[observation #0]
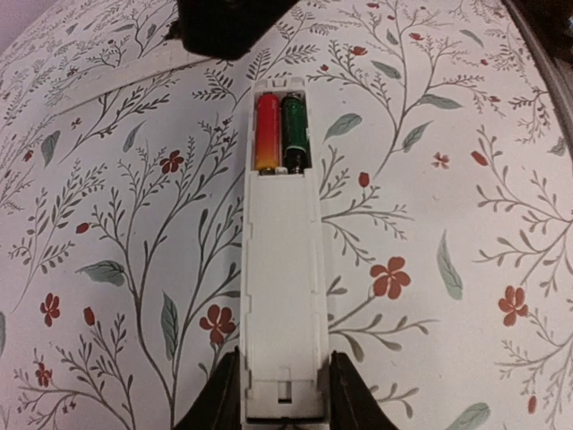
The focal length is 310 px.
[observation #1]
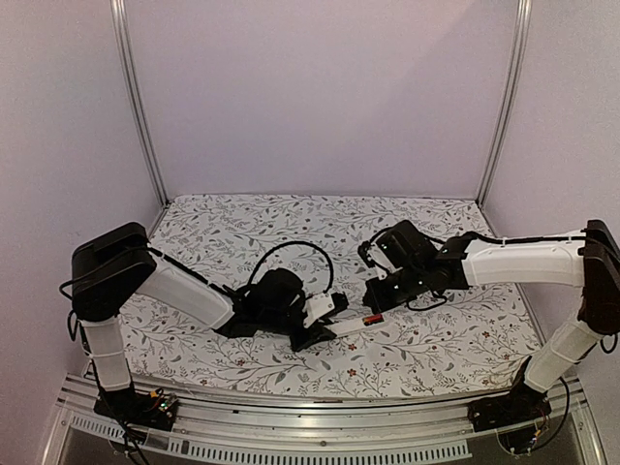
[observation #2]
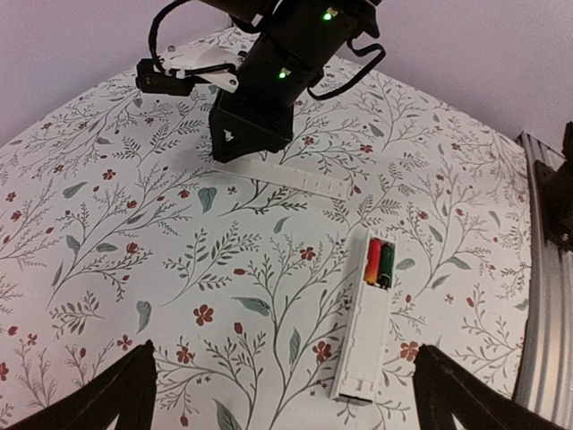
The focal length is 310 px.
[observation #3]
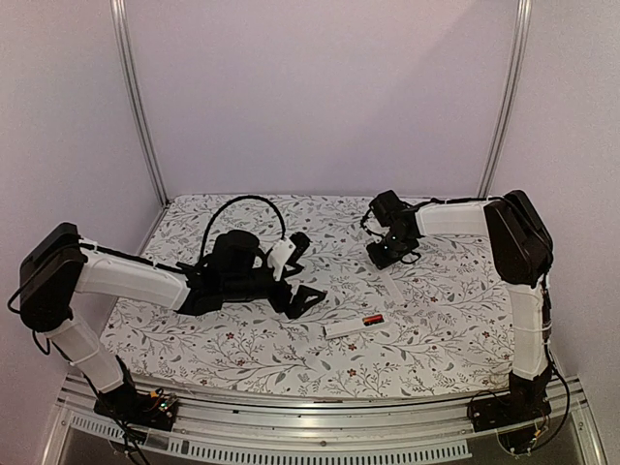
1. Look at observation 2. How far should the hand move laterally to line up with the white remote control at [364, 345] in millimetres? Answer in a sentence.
The arm's lateral step to align the jaws with the white remote control at [364, 345] is 56 mm right.
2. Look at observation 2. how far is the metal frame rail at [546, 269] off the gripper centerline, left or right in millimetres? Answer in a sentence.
The side-to-side move that centers the gripper on the metal frame rail at [546, 269] is 326 mm right.
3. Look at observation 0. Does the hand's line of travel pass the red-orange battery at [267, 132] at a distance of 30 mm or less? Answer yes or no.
No.
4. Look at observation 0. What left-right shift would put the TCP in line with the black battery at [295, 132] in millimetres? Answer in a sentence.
Laterally, the black battery at [295, 132] lies away from the gripper tips by 4 mm right.
